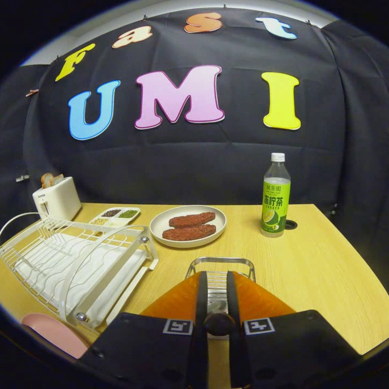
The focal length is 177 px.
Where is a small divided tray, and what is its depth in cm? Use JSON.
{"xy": [115, 216], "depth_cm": 52.1}
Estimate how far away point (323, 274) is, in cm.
25.5
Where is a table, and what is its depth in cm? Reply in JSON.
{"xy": [327, 270], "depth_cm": 26.3}
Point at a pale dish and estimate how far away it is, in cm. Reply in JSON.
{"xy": [158, 224], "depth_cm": 46.3}
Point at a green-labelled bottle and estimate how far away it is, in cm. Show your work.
Pixel: (275, 200)
Edge pixels: (262, 193), (289, 196)
Apparent size = sqrt((289 - 262)^2 + (196 - 193)^2) = 27 px
Actual size: about 6.0 cm
Depth = focal length * actual size / apparent size = 177 * 6.0 / 27 = 39.3 cm
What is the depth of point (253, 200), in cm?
68.4
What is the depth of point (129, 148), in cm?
60.8
